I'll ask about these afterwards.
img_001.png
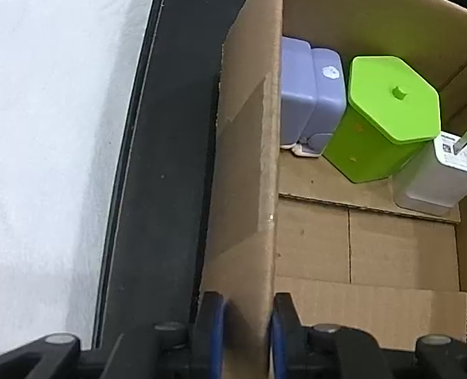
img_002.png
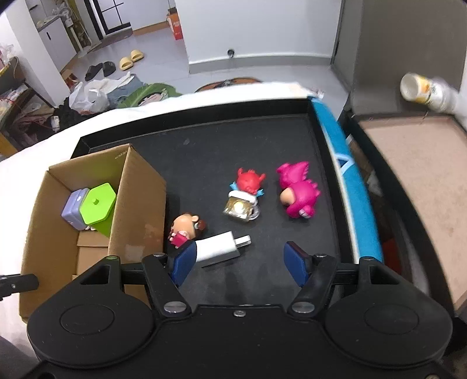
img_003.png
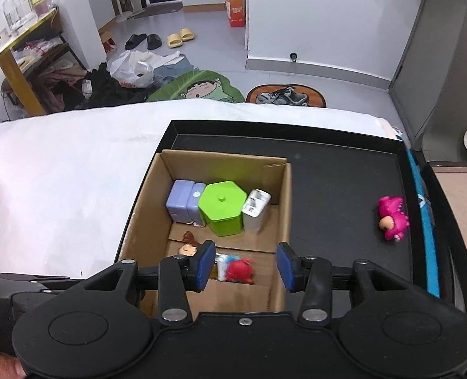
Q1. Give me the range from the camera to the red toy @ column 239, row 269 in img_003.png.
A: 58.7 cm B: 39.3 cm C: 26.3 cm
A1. C: 26.3 cm

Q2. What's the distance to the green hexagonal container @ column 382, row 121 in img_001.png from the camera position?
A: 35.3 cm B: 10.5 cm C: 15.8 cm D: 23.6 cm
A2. D: 23.6 cm

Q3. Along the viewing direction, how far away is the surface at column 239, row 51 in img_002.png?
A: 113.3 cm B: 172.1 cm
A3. A: 113.3 cm

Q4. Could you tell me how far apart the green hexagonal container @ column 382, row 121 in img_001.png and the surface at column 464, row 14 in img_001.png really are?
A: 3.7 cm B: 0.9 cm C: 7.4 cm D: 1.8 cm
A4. C: 7.4 cm

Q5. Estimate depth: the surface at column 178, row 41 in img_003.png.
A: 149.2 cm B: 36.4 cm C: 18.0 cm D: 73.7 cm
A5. A: 149.2 cm

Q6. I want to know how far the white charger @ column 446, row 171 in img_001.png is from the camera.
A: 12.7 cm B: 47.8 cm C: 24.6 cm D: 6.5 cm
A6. C: 24.6 cm

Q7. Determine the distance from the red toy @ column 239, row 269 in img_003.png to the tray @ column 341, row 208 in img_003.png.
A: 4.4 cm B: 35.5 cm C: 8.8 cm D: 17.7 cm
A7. D: 17.7 cm

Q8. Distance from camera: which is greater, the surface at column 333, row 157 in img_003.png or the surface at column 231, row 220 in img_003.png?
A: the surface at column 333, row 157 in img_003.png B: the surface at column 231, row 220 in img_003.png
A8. A: the surface at column 333, row 157 in img_003.png

